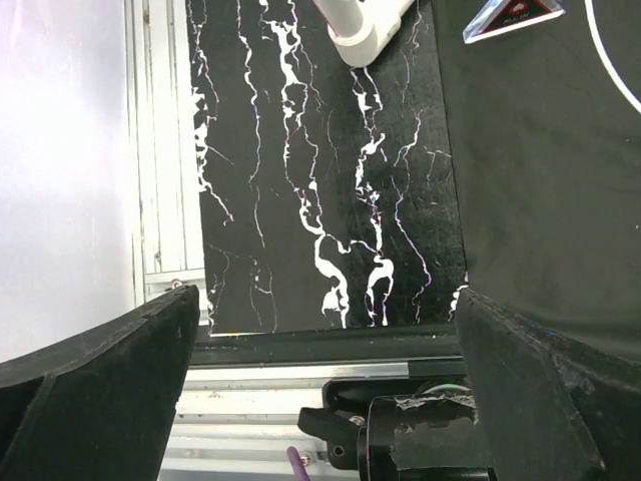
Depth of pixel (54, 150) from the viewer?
0.38 m
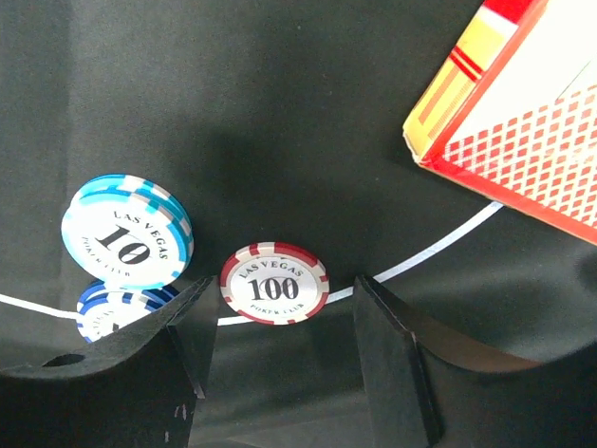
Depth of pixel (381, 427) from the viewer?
0.10 m
